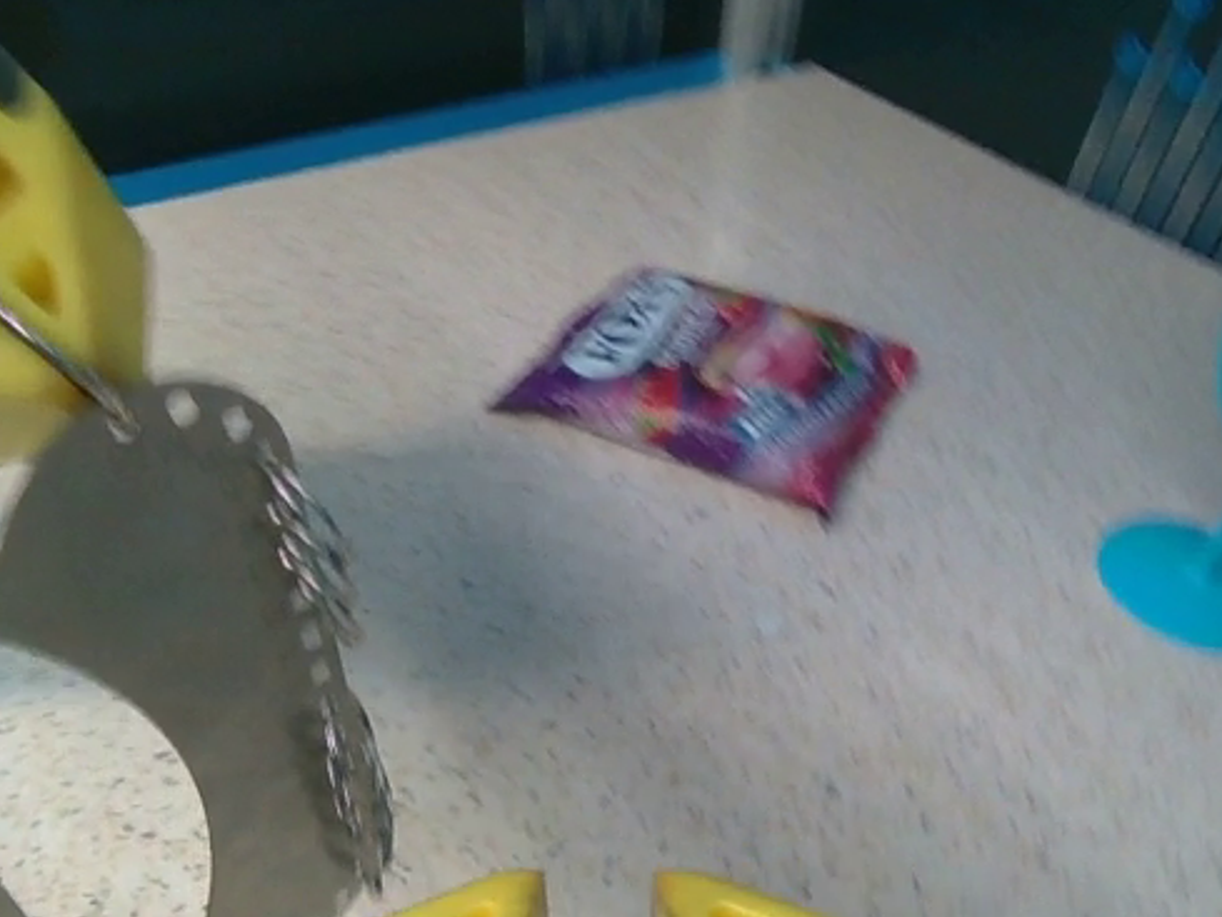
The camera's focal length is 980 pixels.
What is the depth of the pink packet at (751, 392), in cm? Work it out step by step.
True size ≈ 15.7 cm
Edges: (562, 331), (873, 432)
Size in pixels = √((873 - 562)² + (432 - 331)²) = 327 px
Depth = focal length · true size / size in pixels = 980 · 15.7 / 327 = 47.1 cm
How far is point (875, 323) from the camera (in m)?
0.527
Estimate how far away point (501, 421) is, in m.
0.456
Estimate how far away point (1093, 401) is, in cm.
48.5
